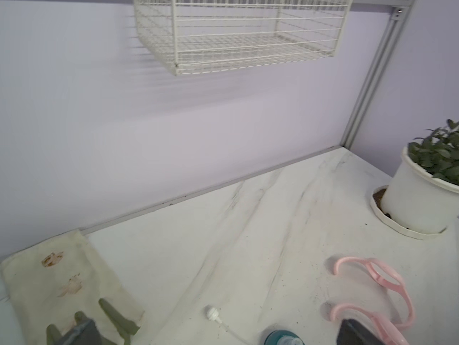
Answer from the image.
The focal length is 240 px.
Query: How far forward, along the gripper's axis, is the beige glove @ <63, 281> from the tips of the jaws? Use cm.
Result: The beige glove @ <63, 281> is 23.6cm ahead.
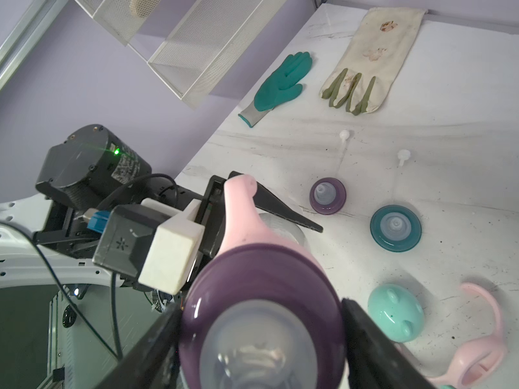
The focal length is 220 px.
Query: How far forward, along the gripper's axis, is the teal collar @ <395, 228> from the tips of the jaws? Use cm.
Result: The teal collar @ <395, 228> is 20.5cm ahead.
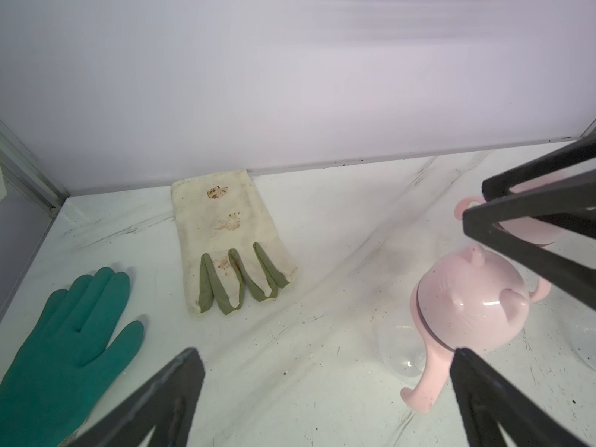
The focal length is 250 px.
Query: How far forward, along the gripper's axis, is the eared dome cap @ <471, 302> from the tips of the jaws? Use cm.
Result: The eared dome cap @ <471, 302> is 6.0cm ahead.
